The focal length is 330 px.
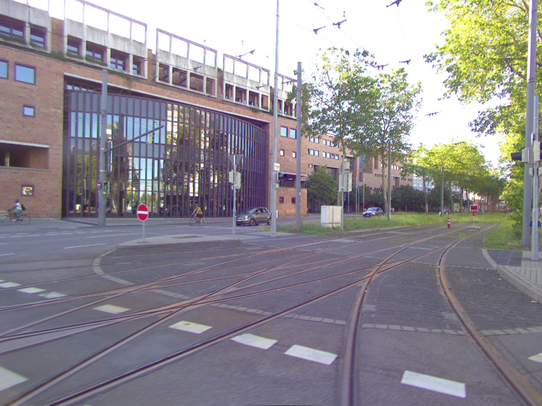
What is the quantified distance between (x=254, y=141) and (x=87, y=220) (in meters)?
22.7

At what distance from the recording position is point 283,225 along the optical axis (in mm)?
19078

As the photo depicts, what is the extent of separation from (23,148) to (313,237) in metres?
31.0

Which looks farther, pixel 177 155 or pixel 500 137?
pixel 500 137

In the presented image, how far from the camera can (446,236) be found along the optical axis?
14.2m

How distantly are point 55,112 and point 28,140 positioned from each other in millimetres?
3276

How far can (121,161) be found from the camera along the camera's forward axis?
33019 millimetres

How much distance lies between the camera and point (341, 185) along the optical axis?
793 inches

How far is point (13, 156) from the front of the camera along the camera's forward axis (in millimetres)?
37276

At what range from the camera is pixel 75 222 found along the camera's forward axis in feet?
87.8

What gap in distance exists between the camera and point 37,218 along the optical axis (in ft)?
99.5

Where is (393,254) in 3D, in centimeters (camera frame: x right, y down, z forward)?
(344, 139, 913)

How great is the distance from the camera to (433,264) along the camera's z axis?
25.1 ft

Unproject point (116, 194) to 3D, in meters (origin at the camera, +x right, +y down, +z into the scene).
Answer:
(-16.69, -0.91, 37.02)

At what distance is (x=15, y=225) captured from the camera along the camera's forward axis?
24.1 m

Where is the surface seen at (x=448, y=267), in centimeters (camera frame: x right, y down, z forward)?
(392, 137, 716)

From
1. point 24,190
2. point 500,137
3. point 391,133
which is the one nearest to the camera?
point 24,190

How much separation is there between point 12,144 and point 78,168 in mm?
5071

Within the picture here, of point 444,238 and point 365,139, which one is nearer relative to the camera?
point 444,238

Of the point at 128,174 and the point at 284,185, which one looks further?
the point at 284,185

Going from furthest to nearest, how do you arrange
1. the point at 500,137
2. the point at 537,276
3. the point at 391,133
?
the point at 500,137 → the point at 391,133 → the point at 537,276

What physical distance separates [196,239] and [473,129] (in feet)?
73.5

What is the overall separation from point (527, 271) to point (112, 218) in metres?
31.9
